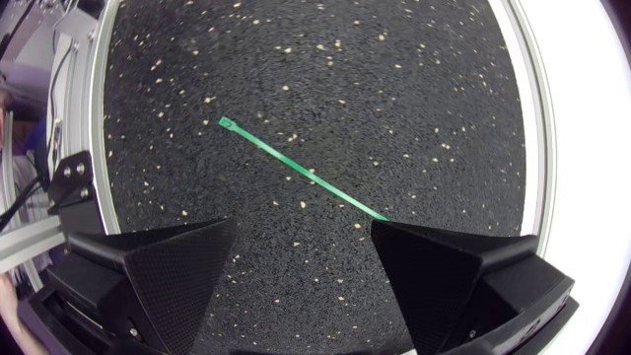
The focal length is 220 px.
Relative to the camera, point (x=314, y=294) sits at a depth of 21.9 cm.
From the lens, point (x=258, y=143) is about 20.3 cm away.
Point (x=118, y=195) has a depth from the camera of 19.8 cm.
The straight-line distance between point (x=258, y=143) and point (x=118, y=195) is 19.0 cm.
The camera is separated from point (x=349, y=345) by 23.0 cm.
The camera is separated from point (x=168, y=22) by 18.6 cm.
